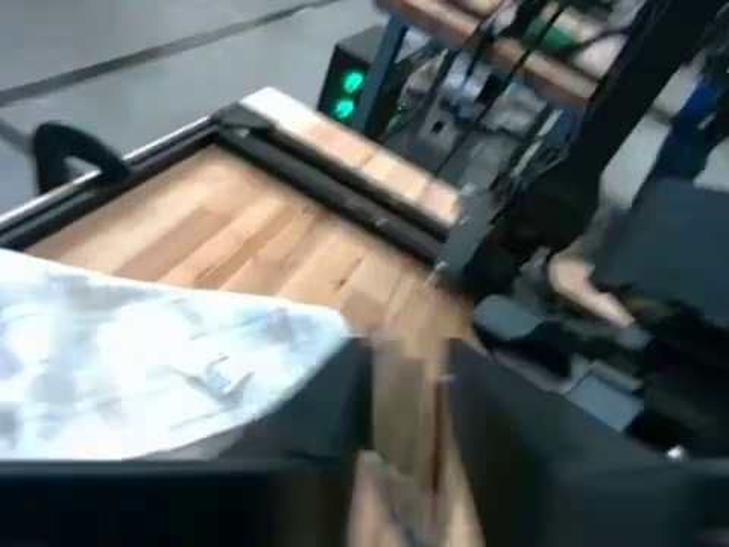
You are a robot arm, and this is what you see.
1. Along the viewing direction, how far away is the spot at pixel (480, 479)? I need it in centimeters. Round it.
about 8 centimeters
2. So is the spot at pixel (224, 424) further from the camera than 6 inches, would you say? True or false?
true
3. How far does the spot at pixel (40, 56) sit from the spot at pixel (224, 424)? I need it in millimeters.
about 2419 millimeters
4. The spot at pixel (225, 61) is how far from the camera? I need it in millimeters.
about 2637 millimeters
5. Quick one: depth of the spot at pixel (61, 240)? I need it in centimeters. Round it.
about 42 centimeters
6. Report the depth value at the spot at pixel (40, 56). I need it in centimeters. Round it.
about 211 centimeters
